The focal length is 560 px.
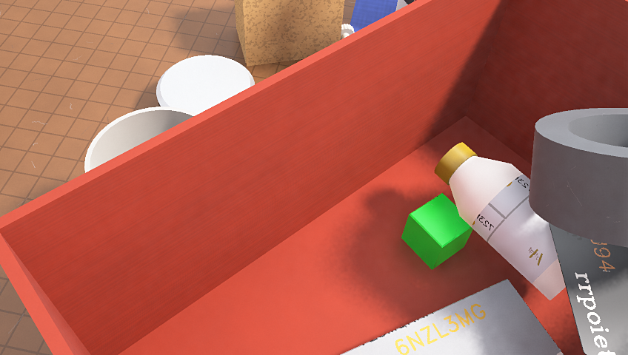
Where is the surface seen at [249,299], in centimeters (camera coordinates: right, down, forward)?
(-4.6, 8.7, 39.7)

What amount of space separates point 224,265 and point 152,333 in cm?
6.6

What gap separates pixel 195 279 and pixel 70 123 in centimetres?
21.6

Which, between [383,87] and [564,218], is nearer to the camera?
[564,218]

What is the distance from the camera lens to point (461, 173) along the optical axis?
0.387 metres

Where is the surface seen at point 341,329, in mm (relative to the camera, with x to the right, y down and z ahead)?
(19, 105, 387)

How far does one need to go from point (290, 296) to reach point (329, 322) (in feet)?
0.110

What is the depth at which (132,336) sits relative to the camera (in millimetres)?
365

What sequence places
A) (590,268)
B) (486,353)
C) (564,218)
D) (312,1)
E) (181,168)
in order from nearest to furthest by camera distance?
(181,168) → (564,218) → (590,268) → (486,353) → (312,1)

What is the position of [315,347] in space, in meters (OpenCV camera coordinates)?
(0.001, 0.116, 0.378)

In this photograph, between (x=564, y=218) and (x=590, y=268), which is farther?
(x=590, y=268)

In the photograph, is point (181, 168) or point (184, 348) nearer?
point (181, 168)

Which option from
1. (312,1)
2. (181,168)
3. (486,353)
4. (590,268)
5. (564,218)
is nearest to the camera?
(181,168)

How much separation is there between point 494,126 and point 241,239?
0.843 feet

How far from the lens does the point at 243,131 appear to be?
0.301m

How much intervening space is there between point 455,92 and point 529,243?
16.1 centimetres

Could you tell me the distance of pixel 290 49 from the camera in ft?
1.797

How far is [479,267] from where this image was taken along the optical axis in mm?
422

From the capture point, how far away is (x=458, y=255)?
0.428 meters

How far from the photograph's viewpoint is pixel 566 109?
16.98 inches

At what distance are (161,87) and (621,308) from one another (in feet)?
1.239

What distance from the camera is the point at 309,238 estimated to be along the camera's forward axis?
1.412ft

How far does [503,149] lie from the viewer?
0.497 m
